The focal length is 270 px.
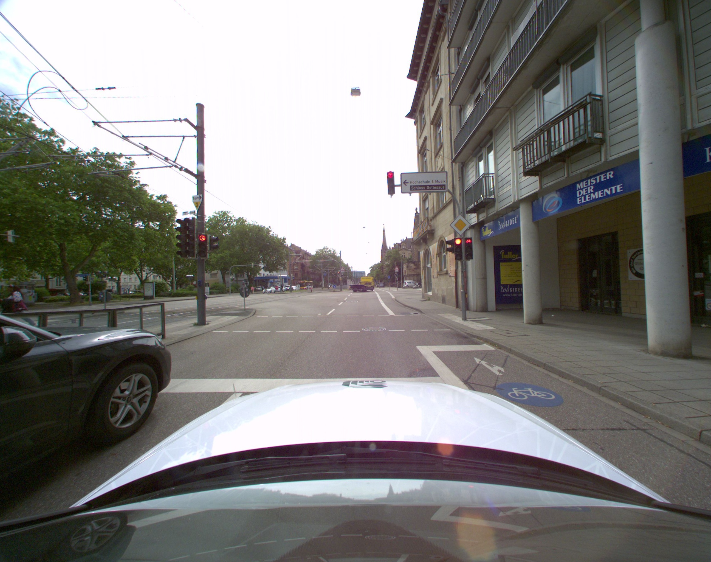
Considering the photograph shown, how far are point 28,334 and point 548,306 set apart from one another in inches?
589

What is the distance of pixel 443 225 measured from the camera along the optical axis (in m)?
15.5

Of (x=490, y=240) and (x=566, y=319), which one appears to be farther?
(x=490, y=240)

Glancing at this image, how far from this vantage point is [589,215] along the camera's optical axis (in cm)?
1042

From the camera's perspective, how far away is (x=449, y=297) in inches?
584

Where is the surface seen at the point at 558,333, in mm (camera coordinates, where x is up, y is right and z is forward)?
(-1342, 5005, 6718)

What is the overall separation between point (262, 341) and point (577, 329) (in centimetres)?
836

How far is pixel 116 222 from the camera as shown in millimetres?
27959

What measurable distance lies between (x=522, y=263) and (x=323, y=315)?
8.26m

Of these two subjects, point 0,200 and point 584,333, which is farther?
point 0,200

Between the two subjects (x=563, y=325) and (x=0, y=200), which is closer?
(x=563, y=325)

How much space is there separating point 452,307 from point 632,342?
26.7ft

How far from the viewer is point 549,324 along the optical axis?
798cm

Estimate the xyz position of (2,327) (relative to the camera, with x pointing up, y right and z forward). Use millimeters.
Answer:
(-336, -2551, 1893)

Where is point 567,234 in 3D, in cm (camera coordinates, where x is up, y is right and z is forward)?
(194, 900, 1156)

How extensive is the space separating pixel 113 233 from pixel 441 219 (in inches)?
1297

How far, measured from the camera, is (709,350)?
4.78 m

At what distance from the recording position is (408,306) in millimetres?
16909

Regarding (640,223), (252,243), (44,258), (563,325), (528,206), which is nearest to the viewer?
(640,223)

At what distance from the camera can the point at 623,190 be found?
18.8 feet

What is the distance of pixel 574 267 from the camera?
11.2 meters

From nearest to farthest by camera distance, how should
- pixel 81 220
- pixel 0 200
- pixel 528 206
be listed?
pixel 528 206 → pixel 0 200 → pixel 81 220

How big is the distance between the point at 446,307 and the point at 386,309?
3.15 metres
